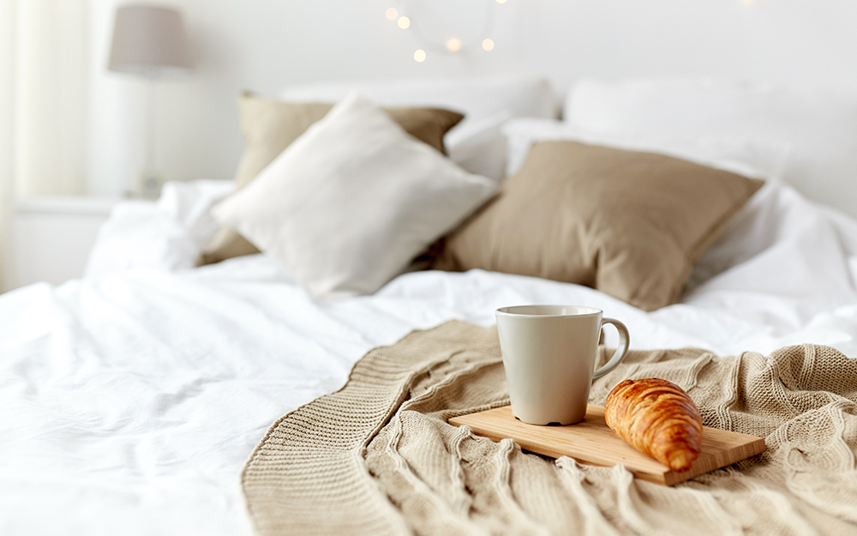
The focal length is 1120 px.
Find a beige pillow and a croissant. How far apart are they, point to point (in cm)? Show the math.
Beige pillow: pixel (602, 220), depth: about 162.0 cm
Croissant: pixel (656, 420), depth: about 86.5 cm
Difference in the image plane: about 20.1 cm
Depth difference = 162.0 - 86.5 = 75.5 cm
Distance = sqrt(difference in the image plane^2 + depth difference^2) = sqrt(20.1^2 + 75.5^2) = 78.1 cm
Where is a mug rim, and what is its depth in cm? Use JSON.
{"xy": [548, 315], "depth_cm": 99.1}
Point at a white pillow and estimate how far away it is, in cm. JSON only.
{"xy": [352, 202], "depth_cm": 184.1}
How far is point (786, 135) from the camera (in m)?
2.057
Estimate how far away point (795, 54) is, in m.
2.347
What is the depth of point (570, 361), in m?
0.966
